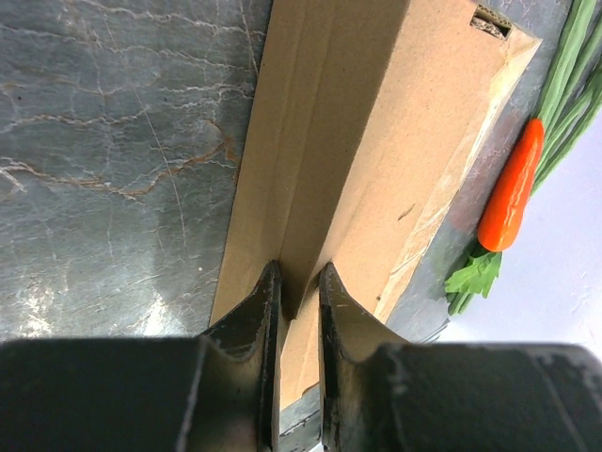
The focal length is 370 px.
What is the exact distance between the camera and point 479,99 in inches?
5.41

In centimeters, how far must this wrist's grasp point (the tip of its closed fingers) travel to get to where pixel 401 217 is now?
4.8

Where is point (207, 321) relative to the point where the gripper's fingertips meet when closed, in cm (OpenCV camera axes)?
(-4.8, 2.8, 3.6)

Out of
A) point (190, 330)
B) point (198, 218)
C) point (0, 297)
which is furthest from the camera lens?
point (190, 330)

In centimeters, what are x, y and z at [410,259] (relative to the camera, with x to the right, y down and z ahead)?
(5.3, 1.7, 19.0)

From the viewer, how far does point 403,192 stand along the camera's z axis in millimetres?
140

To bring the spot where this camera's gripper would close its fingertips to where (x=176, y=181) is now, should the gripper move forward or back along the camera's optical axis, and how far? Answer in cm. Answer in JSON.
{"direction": "back", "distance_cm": 2.2}

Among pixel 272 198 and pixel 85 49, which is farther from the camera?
pixel 272 198

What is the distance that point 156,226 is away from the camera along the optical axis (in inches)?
5.18

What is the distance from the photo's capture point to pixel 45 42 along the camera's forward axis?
83 mm

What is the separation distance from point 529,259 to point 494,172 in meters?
0.38

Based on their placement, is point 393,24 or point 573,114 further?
point 573,114

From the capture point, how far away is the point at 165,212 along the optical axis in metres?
0.13

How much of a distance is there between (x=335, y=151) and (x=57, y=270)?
94mm

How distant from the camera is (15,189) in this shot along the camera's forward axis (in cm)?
9.5

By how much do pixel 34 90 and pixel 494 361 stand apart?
0.11 meters

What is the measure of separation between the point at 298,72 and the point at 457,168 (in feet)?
0.30

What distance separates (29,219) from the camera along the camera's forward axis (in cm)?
10.1

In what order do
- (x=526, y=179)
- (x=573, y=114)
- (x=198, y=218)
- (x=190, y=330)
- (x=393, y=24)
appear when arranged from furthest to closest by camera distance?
(x=573, y=114) → (x=526, y=179) → (x=190, y=330) → (x=198, y=218) → (x=393, y=24)

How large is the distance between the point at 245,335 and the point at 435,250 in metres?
0.35

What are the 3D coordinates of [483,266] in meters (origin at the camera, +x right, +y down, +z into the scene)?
(0.236, 0.053, 0.489)

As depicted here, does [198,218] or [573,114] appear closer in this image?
[198,218]

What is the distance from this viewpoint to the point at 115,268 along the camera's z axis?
0.13 metres

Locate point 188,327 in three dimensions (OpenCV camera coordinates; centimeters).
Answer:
(-5.7, 4.8, 17.7)

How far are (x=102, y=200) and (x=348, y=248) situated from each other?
8.3cm

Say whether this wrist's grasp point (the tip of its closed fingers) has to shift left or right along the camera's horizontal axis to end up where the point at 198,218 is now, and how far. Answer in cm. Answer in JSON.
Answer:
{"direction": "left", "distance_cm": 4.0}

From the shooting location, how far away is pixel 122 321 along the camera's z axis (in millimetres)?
146
